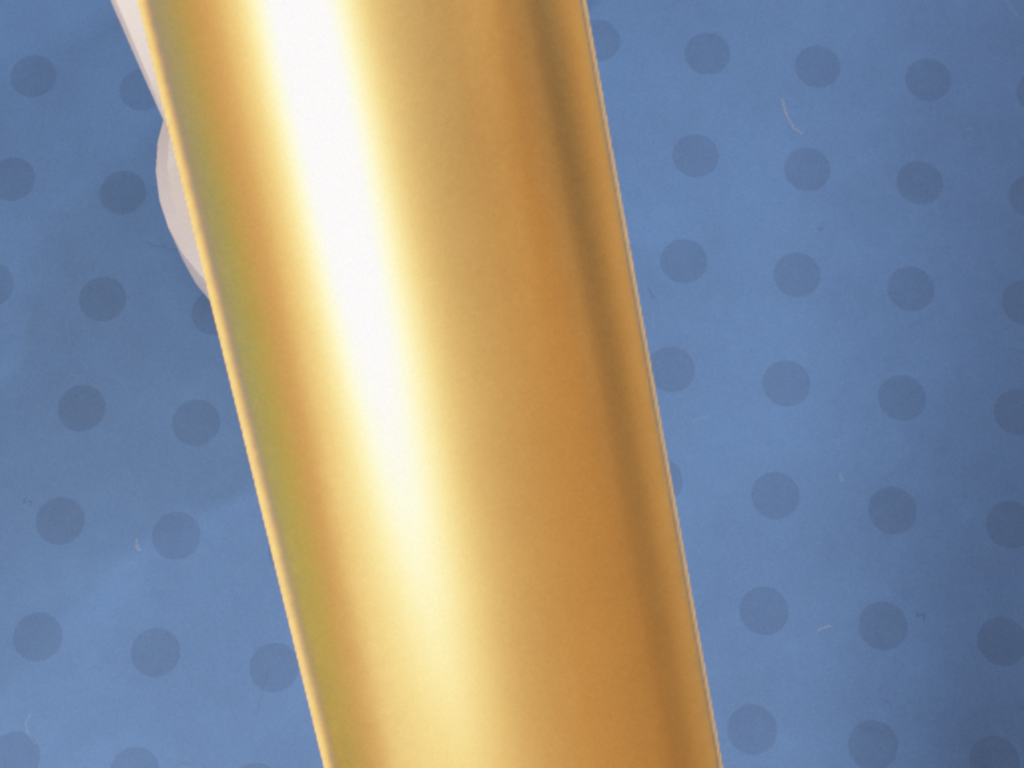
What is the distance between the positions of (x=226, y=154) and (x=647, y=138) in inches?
15.82

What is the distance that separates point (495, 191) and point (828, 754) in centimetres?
37.8

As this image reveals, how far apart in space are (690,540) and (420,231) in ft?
1.219

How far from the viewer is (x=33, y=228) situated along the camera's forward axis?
67.5cm

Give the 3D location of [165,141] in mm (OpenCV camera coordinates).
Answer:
(-103, -72, 647)

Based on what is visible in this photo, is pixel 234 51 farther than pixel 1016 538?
No

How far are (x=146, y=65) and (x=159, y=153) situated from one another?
7.31 inches

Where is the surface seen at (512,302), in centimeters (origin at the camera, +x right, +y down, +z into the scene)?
(0.0, -1.1, 29.4)

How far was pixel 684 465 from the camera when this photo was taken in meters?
0.654

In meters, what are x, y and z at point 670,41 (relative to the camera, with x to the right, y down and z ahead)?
(0.051, -0.109, 0.692)

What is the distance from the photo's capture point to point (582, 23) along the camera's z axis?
0.300m

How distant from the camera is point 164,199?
0.643 metres

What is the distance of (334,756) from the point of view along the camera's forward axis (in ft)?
1.082

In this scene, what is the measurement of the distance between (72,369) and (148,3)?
0.379m

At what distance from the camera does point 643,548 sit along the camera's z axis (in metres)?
0.316

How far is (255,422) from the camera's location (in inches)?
12.26

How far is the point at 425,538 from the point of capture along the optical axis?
0.301 m

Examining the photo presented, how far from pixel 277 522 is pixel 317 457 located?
19 mm

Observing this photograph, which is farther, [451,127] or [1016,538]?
[1016,538]

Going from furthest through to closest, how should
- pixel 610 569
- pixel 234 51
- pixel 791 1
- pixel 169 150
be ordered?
pixel 791 1 > pixel 169 150 > pixel 610 569 > pixel 234 51

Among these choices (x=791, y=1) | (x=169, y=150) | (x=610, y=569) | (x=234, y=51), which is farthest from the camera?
(x=791, y=1)

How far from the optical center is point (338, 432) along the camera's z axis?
0.982 ft
